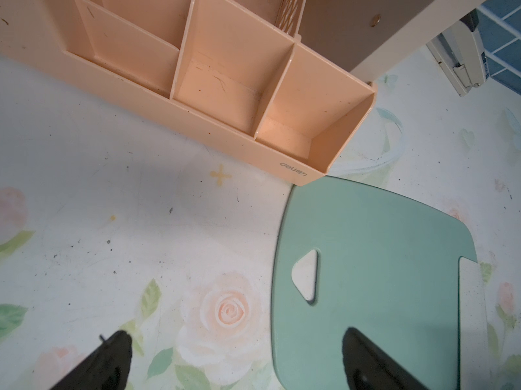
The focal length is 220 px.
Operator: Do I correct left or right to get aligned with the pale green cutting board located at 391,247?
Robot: right
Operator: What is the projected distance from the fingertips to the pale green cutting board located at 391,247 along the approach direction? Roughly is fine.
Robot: 7 inches
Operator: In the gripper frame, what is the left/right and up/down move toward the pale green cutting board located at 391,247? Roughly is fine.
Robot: right: 8 inches, down: 4 inches
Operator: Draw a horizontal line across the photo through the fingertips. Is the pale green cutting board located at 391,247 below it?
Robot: no
